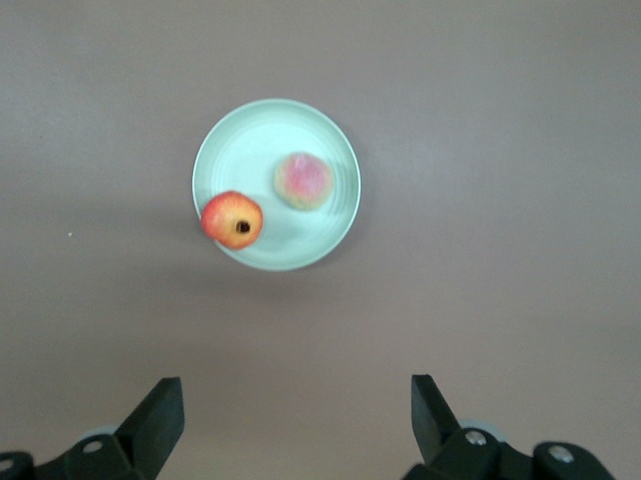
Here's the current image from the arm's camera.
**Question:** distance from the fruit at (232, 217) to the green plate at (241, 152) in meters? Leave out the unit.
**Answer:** 0.108

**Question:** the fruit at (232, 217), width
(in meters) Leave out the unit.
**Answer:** 0.075

